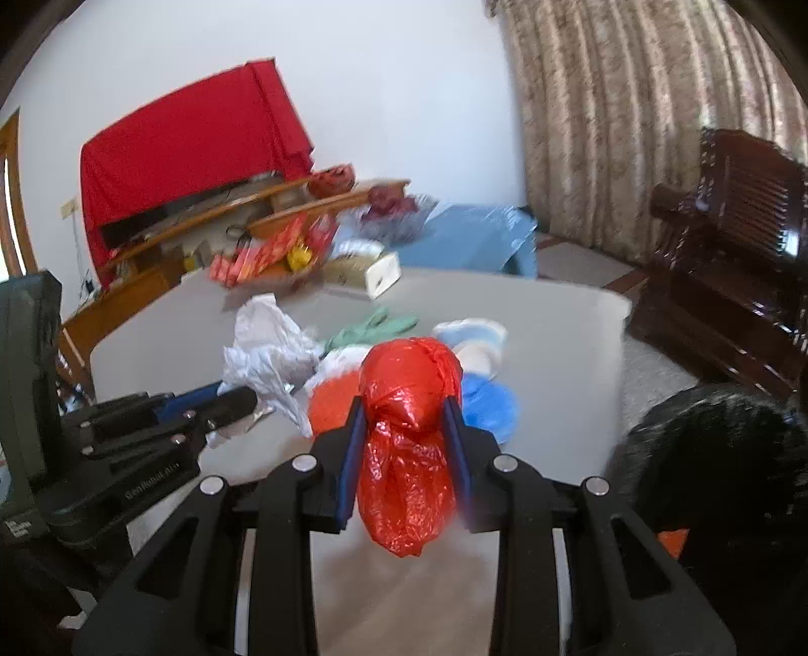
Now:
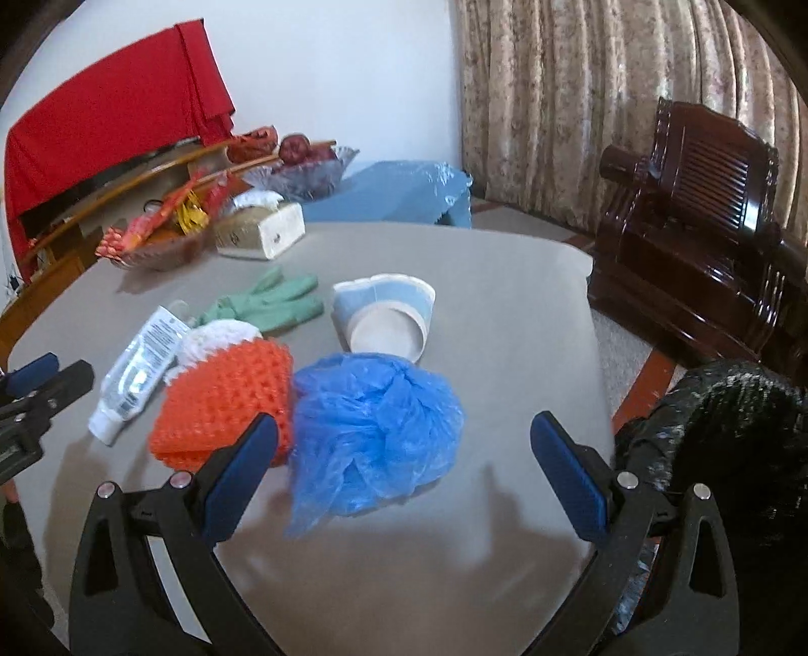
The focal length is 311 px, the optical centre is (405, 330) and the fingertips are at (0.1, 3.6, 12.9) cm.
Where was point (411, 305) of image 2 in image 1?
[491, 344]
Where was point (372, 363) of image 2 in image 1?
[468, 377]
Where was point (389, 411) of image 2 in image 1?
[476, 405]
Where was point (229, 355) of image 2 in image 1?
[363, 372]
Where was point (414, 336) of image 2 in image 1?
[492, 363]
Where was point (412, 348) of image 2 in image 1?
[490, 371]
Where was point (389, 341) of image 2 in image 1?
[475, 365]
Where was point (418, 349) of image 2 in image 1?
[493, 372]
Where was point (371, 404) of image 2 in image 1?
[467, 401]
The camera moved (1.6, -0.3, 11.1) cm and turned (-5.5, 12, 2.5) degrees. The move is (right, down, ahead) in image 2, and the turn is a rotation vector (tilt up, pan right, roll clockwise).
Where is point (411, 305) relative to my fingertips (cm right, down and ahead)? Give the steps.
In image 1: (491, 344)
Lens distortion: too large to triangulate
Depth ≈ 20.8 cm
Right of the camera = (x − centre x) × depth ÷ focal length = (411 − 405) × 20.8 ÷ 311 = 0.4 cm
Down from the camera = (y − centre y) × depth ÷ focal length = (305 − 330) × 20.8 ÷ 311 = -1.7 cm
From the fingertips = (right, down, depth) − fingertips = (0.4, -1.7, 20.8) − (0.1, 3.6, 12.9) = (0.3, -5.3, 7.9) cm
Between the fingers? no
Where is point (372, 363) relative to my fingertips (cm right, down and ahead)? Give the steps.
In image 1: (468, 377)
Lens distortion: too large to triangulate
Depth ≈ 16.2 cm
Right of the camera = (x − centre x) × depth ÷ focal length = (372 − 405) × 16.2 ÷ 311 = -1.7 cm
Down from the camera = (y − centre y) × depth ÷ focal length = (363 − 330) × 16.2 ÷ 311 = 1.7 cm
From the fingertips = (right, down, depth) − fingertips = (-1.7, 1.7, 16.2) − (0.1, 3.6, 12.9) = (-1.8, -1.9, 3.3) cm
Between the fingers? no
